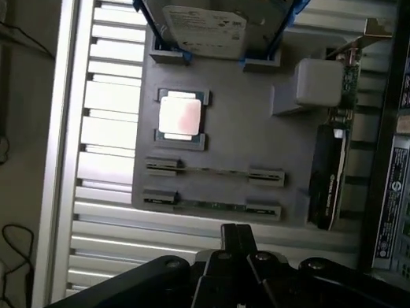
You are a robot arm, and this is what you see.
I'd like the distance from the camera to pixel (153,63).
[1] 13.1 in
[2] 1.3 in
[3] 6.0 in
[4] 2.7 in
[1] 13.1 in

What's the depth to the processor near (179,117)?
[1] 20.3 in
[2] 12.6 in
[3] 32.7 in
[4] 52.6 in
[2] 12.6 in

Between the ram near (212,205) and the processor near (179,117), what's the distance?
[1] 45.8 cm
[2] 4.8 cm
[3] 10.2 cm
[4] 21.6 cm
[3] 10.2 cm

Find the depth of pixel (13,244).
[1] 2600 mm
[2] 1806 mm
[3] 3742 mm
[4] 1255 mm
[4] 1255 mm

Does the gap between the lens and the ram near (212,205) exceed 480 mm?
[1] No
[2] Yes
[1] No

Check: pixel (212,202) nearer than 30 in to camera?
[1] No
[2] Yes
[2] Yes

